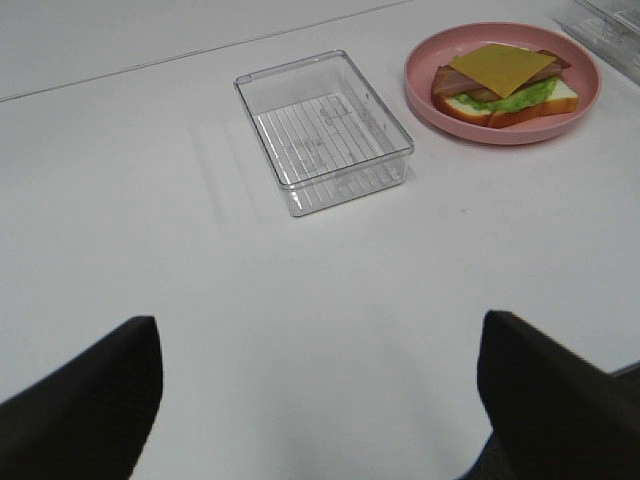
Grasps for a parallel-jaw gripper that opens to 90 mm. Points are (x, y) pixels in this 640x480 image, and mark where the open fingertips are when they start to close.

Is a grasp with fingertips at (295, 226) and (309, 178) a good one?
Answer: Yes

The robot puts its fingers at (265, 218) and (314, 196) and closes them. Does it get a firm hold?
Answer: No

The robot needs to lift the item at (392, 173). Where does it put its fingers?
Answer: [[233, 142], [275, 133]]

